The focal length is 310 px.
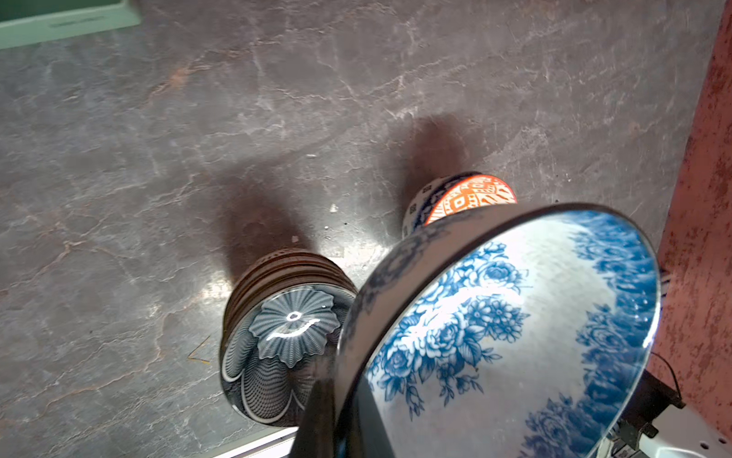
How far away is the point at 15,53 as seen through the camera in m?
0.181

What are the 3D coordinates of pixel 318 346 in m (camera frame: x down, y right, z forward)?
(0.095, -0.043, 0.270)

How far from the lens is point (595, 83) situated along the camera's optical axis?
0.410 metres

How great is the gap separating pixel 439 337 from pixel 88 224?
0.888 ft

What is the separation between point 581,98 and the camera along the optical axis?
40.9 cm

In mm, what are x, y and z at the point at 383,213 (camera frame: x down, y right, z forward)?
(-16, 18, 338)

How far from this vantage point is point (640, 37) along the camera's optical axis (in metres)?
0.418

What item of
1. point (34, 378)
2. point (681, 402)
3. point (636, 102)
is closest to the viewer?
point (34, 378)

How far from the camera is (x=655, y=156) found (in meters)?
0.509

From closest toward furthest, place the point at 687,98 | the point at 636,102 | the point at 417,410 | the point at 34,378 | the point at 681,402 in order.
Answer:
the point at 417,410, the point at 34,378, the point at 681,402, the point at 636,102, the point at 687,98

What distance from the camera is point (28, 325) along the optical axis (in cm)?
22.9

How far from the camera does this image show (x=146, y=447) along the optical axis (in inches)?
11.90

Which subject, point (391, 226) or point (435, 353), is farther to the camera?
point (391, 226)

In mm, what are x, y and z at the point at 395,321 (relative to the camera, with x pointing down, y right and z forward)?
(19, 6, 70)

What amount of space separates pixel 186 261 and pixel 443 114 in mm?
289

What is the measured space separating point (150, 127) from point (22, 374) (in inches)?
8.78

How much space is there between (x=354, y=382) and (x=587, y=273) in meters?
0.097

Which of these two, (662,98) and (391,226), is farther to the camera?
(662,98)

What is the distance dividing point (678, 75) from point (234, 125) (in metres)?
0.610

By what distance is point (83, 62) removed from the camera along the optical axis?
0.197 metres

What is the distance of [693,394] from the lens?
0.664m

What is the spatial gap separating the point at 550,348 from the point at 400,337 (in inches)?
2.50

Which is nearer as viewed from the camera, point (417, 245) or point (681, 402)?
point (417, 245)
